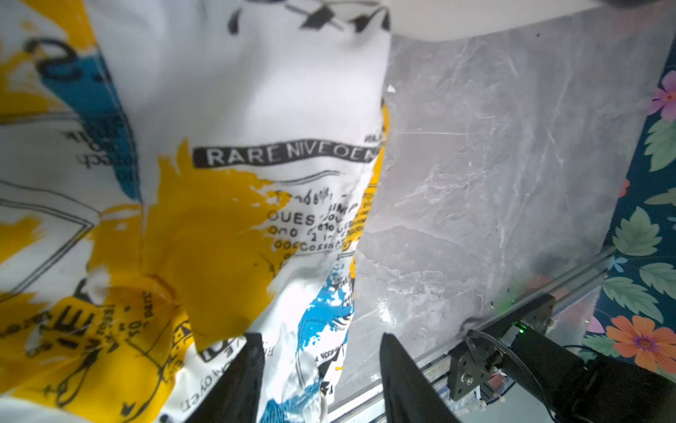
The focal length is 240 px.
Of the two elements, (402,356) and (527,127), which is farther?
(527,127)

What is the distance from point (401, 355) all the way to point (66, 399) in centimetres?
11.8

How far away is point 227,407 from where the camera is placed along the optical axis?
2.39 inches

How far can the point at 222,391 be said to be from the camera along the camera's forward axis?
65 millimetres

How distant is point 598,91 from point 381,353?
1.210 ft

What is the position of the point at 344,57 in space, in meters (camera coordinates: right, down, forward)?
(0.005, -0.040, 0.065)

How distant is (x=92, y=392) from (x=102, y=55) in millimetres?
108

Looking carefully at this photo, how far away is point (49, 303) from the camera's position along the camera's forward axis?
85mm

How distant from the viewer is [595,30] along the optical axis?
8.97 inches

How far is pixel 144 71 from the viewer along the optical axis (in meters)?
0.069

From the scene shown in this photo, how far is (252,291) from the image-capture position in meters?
0.088

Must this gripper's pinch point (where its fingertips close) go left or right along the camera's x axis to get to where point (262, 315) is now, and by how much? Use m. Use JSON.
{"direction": "left", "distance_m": 0.024}

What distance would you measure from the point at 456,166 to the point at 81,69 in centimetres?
21.4

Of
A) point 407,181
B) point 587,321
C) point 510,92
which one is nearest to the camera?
point 407,181

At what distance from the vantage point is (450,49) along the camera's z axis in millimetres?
159

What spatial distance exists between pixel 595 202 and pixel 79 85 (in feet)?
1.722

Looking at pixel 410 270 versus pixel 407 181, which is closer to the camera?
pixel 407 181

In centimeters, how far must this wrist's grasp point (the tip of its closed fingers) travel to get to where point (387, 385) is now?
2.5

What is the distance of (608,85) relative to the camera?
265 mm

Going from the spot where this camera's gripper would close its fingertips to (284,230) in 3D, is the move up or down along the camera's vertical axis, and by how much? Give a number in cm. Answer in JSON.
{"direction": "up", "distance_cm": 4.5}

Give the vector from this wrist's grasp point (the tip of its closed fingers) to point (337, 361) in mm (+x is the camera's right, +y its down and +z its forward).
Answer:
(6, 32, 47)

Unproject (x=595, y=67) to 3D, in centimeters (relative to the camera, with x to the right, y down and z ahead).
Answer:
(27.9, -14.0, 24.5)

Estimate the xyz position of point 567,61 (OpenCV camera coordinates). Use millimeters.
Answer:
(224, -132, 221)

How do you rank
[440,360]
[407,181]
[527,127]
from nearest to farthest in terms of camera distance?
[407,181]
[527,127]
[440,360]

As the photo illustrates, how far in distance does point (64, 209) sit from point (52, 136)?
24 millimetres

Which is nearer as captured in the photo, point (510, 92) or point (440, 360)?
point (510, 92)

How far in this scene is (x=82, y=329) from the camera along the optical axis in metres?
0.088
